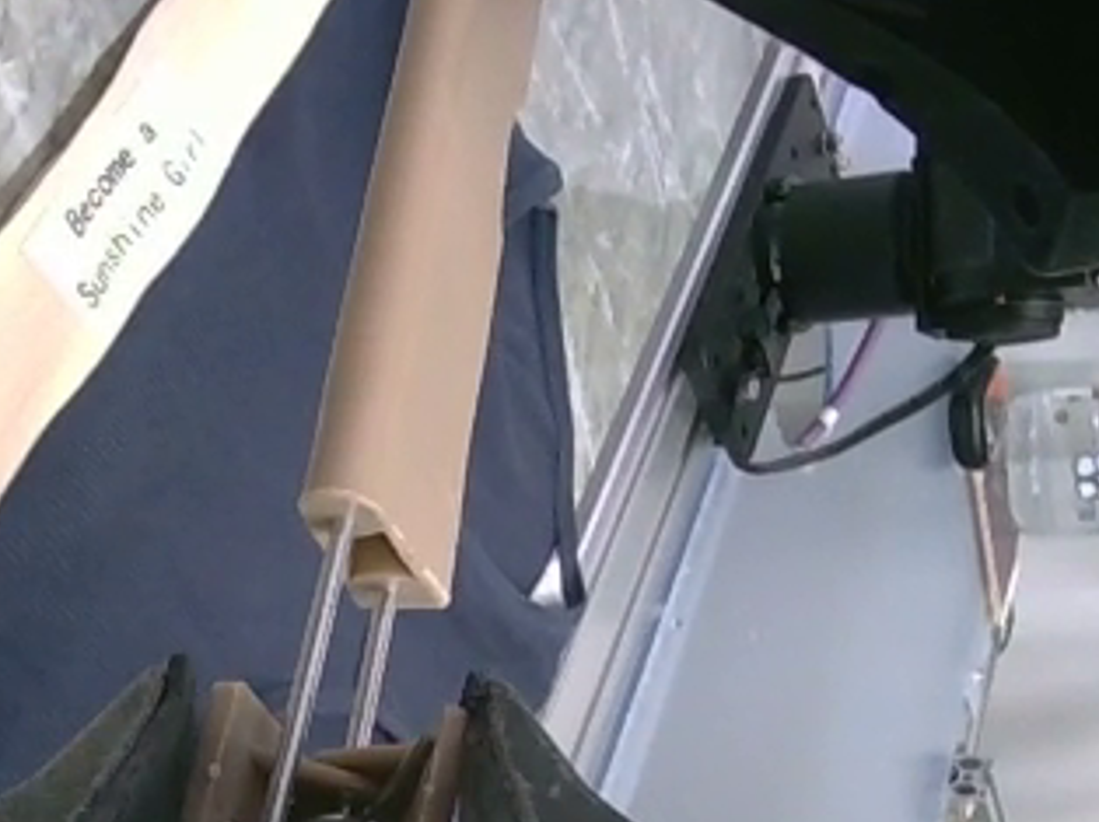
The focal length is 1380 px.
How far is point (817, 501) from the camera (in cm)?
69.2
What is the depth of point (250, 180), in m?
0.332
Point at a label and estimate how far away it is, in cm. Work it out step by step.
Location: (131, 194)
Edges: (67, 161), (177, 248)
Apparent size = sqrt((177 - 67)**2 + (248 - 161)**2) = 140 px
Physical size ~ 3.1 cm
Distance from the camera = focal length * physical size / apparent size = 1380 * 3.1 / 140 = 30.6 cm
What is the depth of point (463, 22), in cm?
18.1
